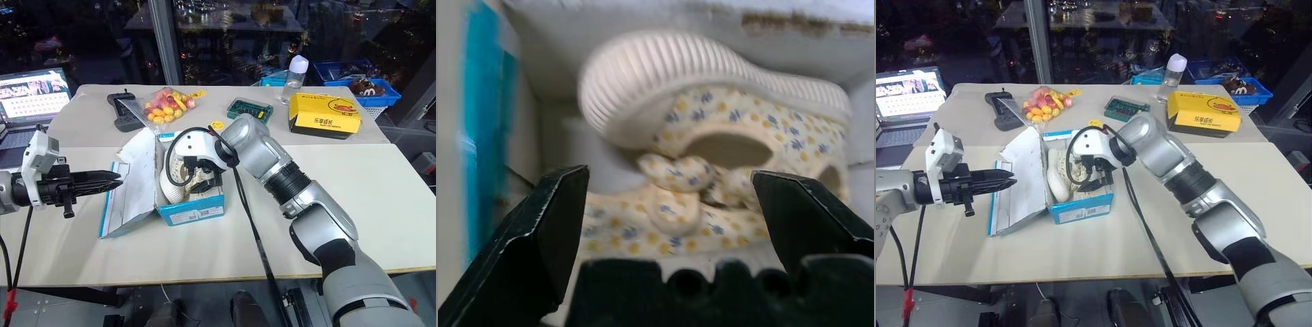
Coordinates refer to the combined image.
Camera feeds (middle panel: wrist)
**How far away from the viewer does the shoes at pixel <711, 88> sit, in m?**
It's roughly 0.124 m from the lens.

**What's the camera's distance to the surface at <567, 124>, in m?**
0.171 m or so.

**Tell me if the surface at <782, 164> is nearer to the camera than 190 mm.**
yes

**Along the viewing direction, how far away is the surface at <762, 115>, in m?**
Roughly 0.132 m from the viewpoint.

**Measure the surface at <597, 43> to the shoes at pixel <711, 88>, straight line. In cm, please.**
~5.9 cm

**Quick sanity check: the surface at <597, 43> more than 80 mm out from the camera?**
yes

